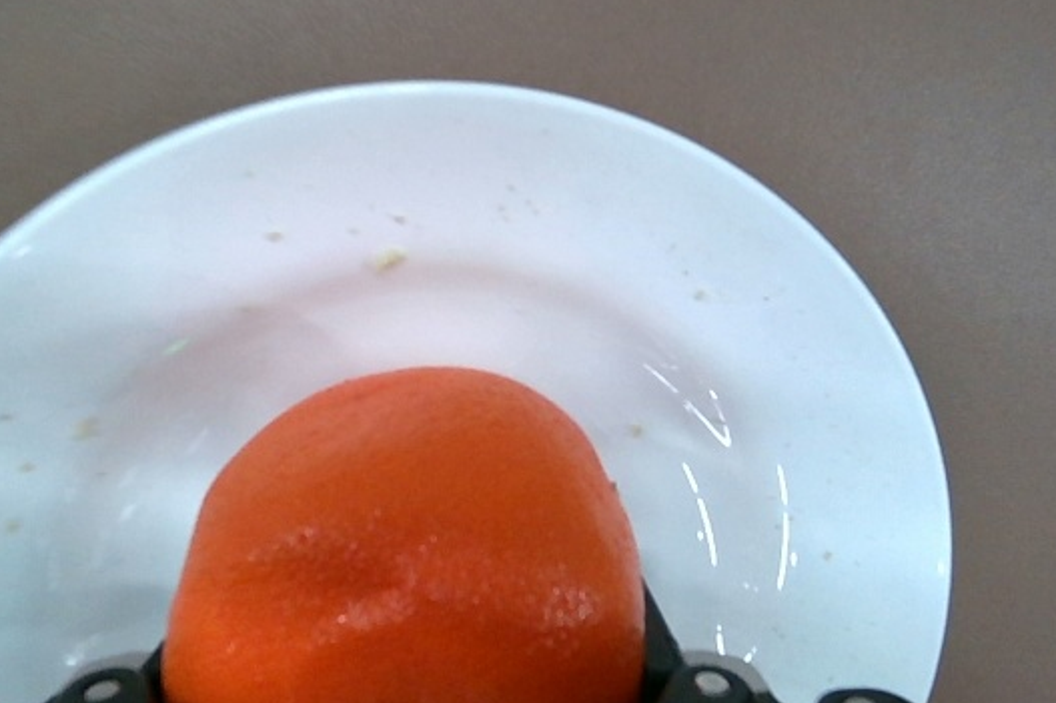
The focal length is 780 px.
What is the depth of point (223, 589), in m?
0.10
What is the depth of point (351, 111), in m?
0.13
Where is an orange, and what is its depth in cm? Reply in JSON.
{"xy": [413, 567], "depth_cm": 10.1}
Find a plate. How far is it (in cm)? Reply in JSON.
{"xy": [493, 215], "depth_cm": 14.9}
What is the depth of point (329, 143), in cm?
13.4
